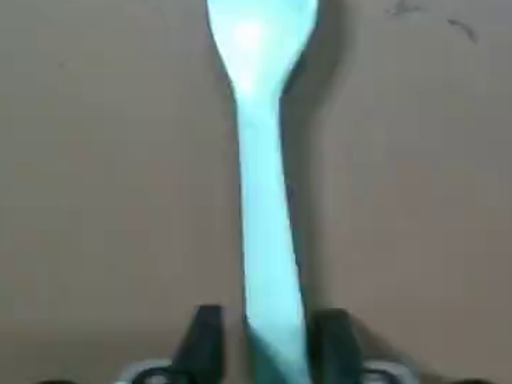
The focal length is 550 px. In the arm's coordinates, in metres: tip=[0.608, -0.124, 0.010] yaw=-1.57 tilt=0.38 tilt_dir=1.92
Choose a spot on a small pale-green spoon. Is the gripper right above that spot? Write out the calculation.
Small pale-green spoon: pixel (260, 26)
Going straight down, the gripper lands at: (278, 332)
Gap right in the picture ≈ -0.001 m
Gap up in the picture ≈ 0.086 m
Picture right, in the arm's axes = (cos(yaw), sin(yaw)) = (cos(-1.57), sin(-1.57)) = (0.001, -1.000)
Picture up, in the arm's axes = (-sin(yaw), cos(yaw)) = (1.000, 0.001)
Move = gap right · picture right + gap up · picture up = -0.001 · (0.001, -1.000) + 0.086 · (1.000, 0.001) = (0.086, 0.001) m
Goal = tip + move = (0.608, -0.124) + (0.086, 0.001) = (0.694, -0.123) m
Length of the move = √(0.086² + 0.001²) = 0.086 m
Lined up (within 0.02 m)? 0.086 ≥ 0.02, so no
